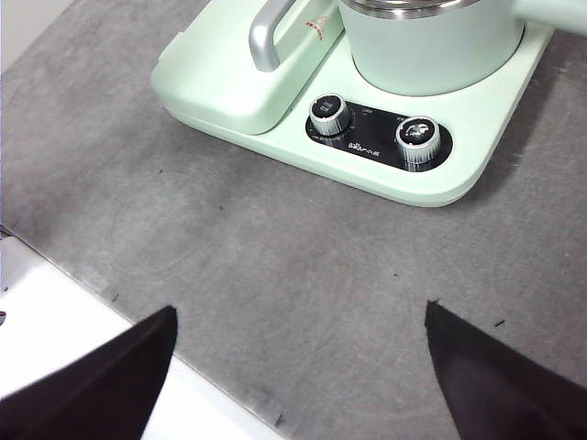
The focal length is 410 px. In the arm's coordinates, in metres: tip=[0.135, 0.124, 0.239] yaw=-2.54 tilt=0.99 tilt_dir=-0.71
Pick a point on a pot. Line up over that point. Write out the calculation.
Pot: pixel (416, 48)
Where the gripper would land: (410, 416)
Offset right in the picture ≈ 0.052 m
Offset up in the picture ≈ 0.241 m
Picture right, in the arm's axes = (cos(yaw), sin(yaw)) = (cos(-2.54), sin(-2.54)) = (-0.824, -0.566)
Picture up, in the arm's axes = (-sin(yaw), cos(yaw)) = (0.566, -0.824)
Move = offset right × picture right + offset up × picture up = 0.052 × (-0.824, -0.566) + 0.241 × (0.566, -0.824) = (0.094, -0.228) m
Goal = tip + move = (0.135, 0.124) + (0.094, -0.228) = (0.229, -0.104) m
Length of the move = √(0.094² + (-0.228)²) = 0.247 m
Lined up to begin with (within 0.02 m)? 0.247 ≥ 0.02, so no
